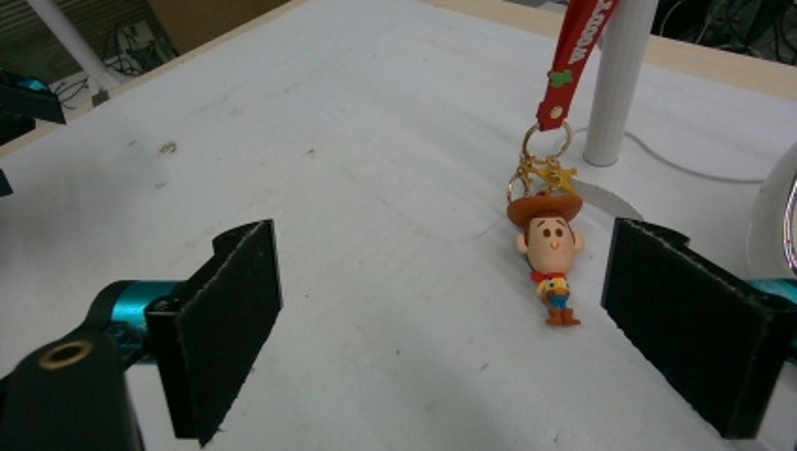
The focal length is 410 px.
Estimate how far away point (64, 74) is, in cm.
201.7
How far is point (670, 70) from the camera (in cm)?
32.0
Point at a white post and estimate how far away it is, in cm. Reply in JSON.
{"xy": [623, 46], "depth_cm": 19.8}
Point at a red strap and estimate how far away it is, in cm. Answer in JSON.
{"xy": [579, 19], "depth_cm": 18.0}
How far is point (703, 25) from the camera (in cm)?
135.6
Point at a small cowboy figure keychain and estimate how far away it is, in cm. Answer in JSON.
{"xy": [544, 211], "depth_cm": 22.0}
